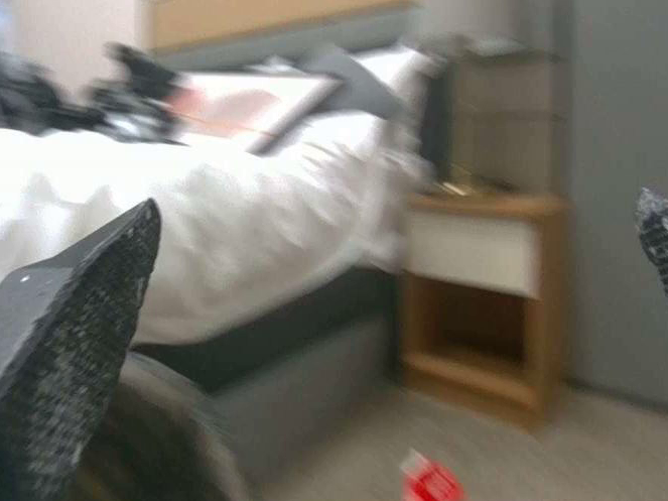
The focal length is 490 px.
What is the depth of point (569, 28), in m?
1.31
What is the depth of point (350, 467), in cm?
104.6
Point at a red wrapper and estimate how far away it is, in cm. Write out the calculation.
Position in the image: (431, 481)
Opposite edges: (402, 480), (458, 480)
Span in the image = 458 - 402 = 56 px
Real span ≈ 11.2 cm
Depth = focal length × real span / span in the image = 490 × 11.2 / 56 = 98.0 cm
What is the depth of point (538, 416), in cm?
119.7
